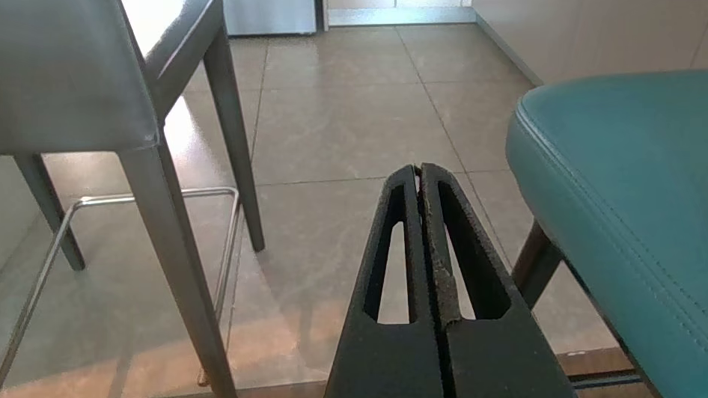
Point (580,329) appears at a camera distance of three feet.
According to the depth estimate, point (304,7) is seven feet from the camera.
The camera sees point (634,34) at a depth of four feet.
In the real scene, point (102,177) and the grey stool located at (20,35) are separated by four feet, point to point.
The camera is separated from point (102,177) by five feet.
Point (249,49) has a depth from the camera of seven feet.
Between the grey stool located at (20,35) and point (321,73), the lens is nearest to the grey stool located at (20,35).
